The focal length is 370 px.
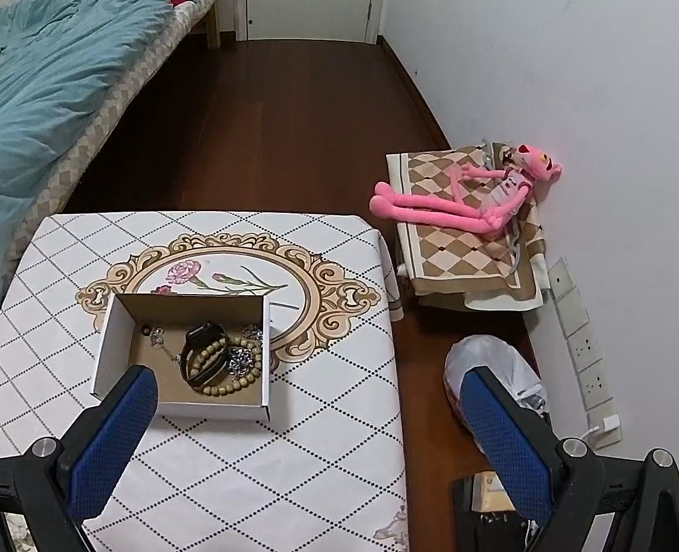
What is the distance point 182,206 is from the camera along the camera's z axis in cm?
111.2

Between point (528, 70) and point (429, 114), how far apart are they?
0.76 metres

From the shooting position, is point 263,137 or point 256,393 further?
point 263,137

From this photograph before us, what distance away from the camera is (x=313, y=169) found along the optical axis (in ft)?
4.21

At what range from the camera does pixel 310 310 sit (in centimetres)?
45.3

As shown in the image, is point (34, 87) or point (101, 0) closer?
point (34, 87)

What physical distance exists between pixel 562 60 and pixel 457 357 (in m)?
0.76

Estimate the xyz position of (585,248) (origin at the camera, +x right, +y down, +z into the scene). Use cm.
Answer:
(54.1, -5.4, 67.0)

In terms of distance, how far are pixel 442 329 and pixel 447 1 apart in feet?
4.13

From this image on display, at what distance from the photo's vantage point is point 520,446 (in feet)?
0.25

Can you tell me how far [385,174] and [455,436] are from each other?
92.5 cm

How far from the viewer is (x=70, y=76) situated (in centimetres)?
55.8

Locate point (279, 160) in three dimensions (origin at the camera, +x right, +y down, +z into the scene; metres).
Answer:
(-0.217, -0.426, 1.289)

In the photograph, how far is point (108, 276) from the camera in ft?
1.44

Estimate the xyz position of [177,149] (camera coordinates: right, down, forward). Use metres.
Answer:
(-0.630, -0.500, 1.278)

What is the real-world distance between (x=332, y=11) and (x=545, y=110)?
5.892 ft

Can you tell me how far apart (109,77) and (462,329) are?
1.14 metres

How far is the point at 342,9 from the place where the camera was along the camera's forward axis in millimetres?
1880

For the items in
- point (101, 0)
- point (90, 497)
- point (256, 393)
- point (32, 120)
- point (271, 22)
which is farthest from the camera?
point (271, 22)

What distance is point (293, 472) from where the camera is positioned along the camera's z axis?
1.118 ft

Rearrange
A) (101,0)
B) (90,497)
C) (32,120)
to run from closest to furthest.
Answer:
1. (90,497)
2. (32,120)
3. (101,0)

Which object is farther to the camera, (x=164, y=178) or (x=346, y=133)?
(x=346, y=133)

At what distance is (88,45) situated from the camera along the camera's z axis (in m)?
0.65
